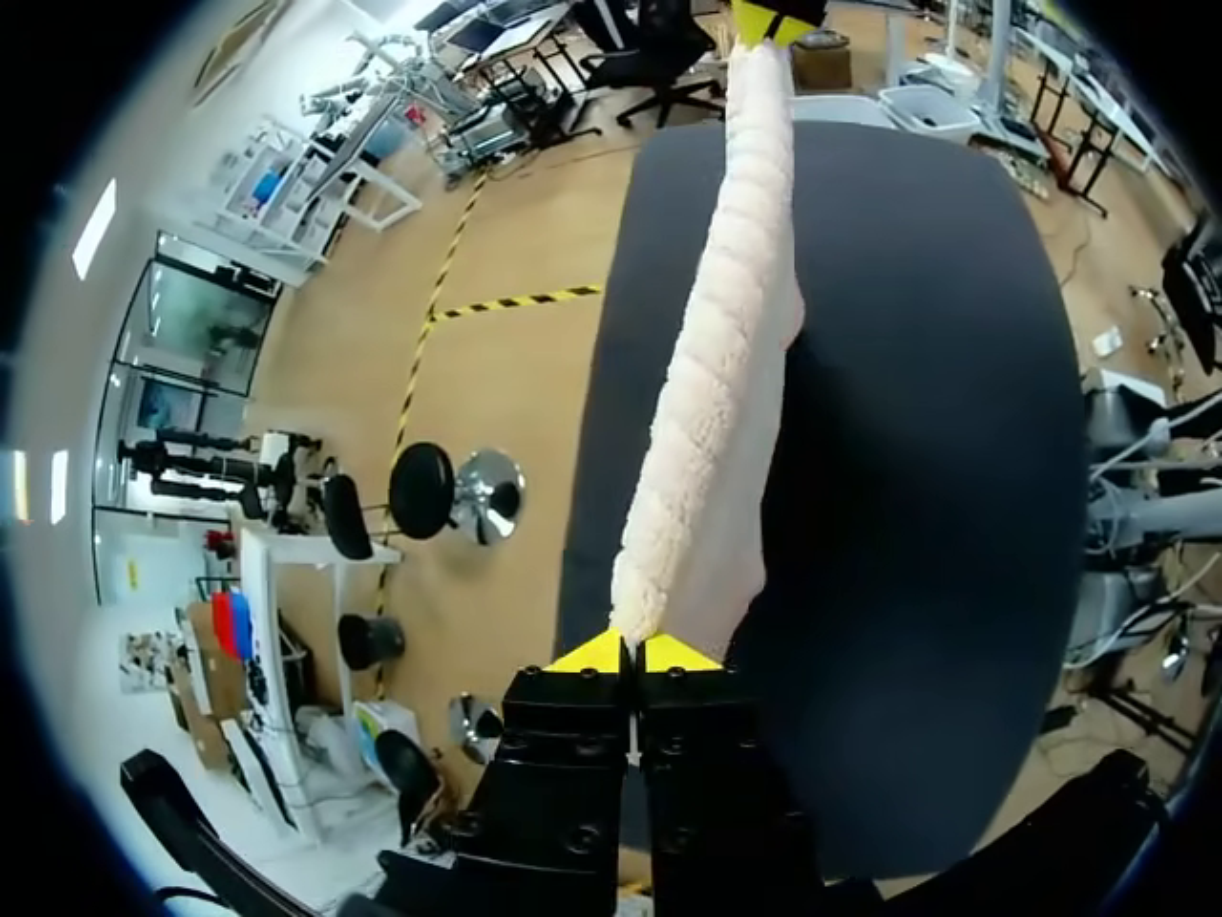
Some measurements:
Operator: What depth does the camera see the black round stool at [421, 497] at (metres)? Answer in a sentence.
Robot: The estimated depth of the black round stool at [421, 497] from the camera is 1.14m.
